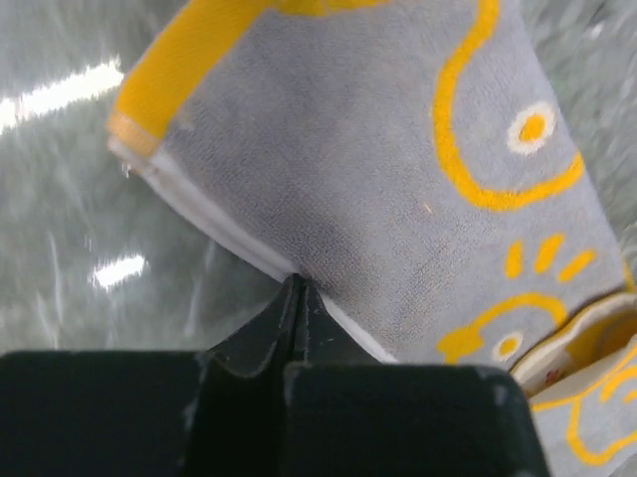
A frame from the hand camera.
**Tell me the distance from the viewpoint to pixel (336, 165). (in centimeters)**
13.4

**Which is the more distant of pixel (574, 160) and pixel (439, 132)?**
pixel (574, 160)

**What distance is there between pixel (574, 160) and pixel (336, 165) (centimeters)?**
10.7

